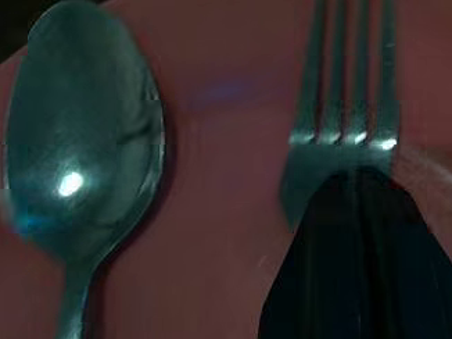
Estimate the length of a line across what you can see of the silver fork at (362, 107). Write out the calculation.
Physical size ≈ 2.1 cm
Edge pixels: (299, 97), (398, 114)
Size in the image = √((398 - 299)² + (114 - 97)²) = 100 px
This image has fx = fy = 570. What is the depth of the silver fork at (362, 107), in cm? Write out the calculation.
Distance from the camera = focal length × physical size / size in the image = 570 × 2.1 / 100 = 12.0 cm
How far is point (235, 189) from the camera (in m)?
0.117
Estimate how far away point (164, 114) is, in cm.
12.3
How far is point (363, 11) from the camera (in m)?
0.123
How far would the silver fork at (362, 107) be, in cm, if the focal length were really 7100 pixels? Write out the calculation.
Distance from the camera = focal length × physical size / size in the image = 7100 × 2.1 / 100 = 149.1 cm
